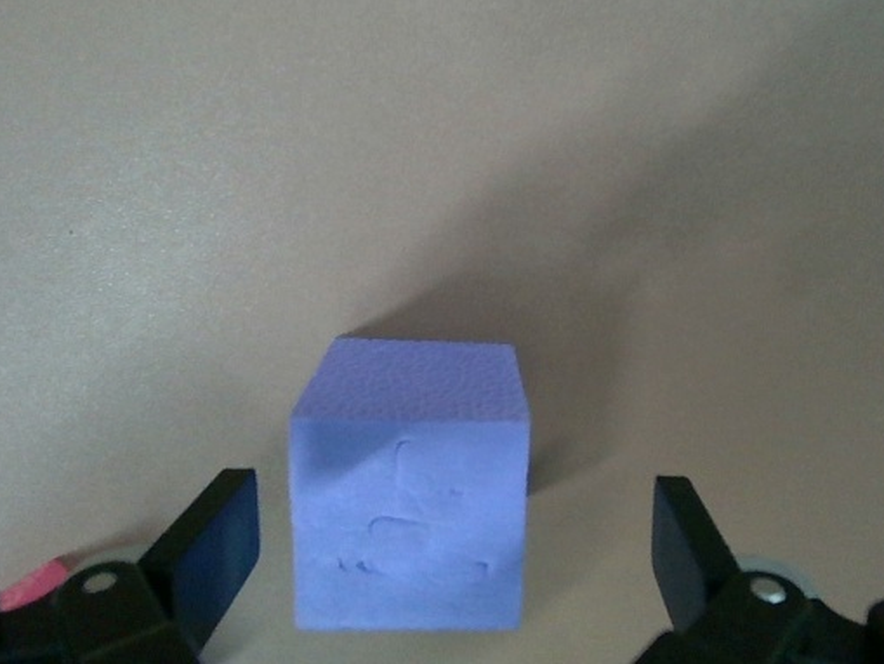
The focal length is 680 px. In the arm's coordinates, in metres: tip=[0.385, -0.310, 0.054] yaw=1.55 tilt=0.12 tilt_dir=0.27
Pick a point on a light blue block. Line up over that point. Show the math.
Light blue block: at (407, 430)
Spot straight below the gripper: (456, 504)
Gap right in the picture: about -0.011 m
Gap up in the picture: about 0.020 m
Picture right, in the arm's axes = (cos(yaw), sin(yaw)) = (cos(1.55), sin(1.55)) = (0.021, 1.000)
Picture up, in the arm's axes = (-sin(yaw), cos(yaw)) = (-1.000, 0.021)
Move = gap right * picture right + gap up * picture up = -0.011 * (0.021, 1.000) + 0.020 * (-1.000, 0.021) = (-0.020, -0.011) m
New position = tip + move = (0.385, -0.310) + (-0.020, -0.011) = (0.365, -0.321) m
Length of the move = sqrt((-0.020)^2 + (-0.011)^2) = 0.023 m
Lined up already (within 0.02 m)? 0.023 >= 0.02, so no
